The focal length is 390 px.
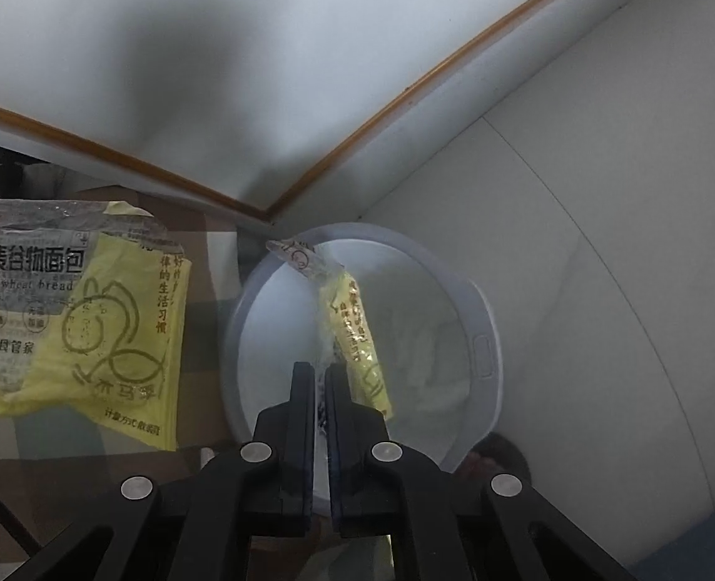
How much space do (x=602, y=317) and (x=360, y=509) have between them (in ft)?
1.255

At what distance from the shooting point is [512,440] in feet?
1.253

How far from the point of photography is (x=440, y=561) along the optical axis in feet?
0.167

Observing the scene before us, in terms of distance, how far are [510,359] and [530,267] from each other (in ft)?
0.337

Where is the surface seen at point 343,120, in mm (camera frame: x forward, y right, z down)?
(351, -12, -165)

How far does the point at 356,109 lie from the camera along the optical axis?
13.58 inches

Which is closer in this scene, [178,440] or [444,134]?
[178,440]

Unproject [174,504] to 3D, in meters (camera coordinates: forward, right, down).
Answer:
(0.064, -0.036, 0.045)

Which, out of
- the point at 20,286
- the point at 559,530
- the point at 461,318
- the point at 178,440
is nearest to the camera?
the point at 559,530

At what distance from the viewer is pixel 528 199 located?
0.404 m

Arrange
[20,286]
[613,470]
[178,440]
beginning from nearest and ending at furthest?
[20,286] < [178,440] < [613,470]

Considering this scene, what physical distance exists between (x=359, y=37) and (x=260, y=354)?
0.278m

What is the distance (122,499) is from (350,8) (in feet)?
1.053

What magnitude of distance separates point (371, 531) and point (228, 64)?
11.58 inches

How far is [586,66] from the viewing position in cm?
36.8

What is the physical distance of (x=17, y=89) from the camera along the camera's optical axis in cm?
15.4

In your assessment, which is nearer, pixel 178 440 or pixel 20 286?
pixel 20 286

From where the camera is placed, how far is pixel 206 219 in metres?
0.327

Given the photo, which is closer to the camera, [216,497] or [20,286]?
[216,497]

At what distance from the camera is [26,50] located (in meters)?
0.138

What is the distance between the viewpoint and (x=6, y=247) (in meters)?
0.114

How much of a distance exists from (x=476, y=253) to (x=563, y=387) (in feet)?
0.594

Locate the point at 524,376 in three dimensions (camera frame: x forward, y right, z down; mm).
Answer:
(386, 183, 93)
